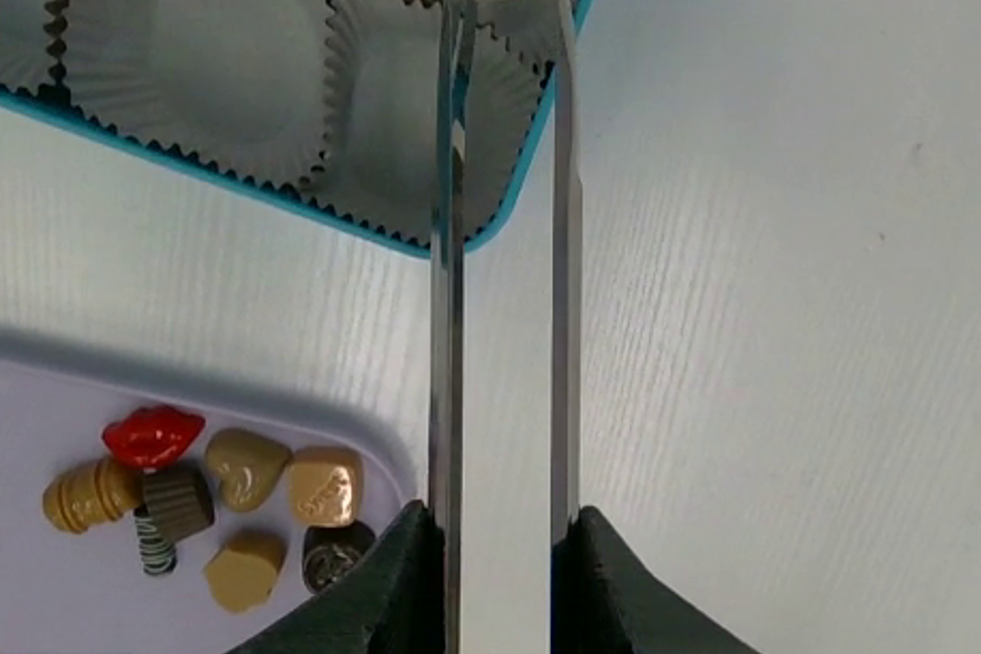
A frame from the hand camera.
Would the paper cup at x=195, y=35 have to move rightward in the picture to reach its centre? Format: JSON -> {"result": "yes"}
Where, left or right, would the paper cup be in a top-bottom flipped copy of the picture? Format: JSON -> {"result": "left"}
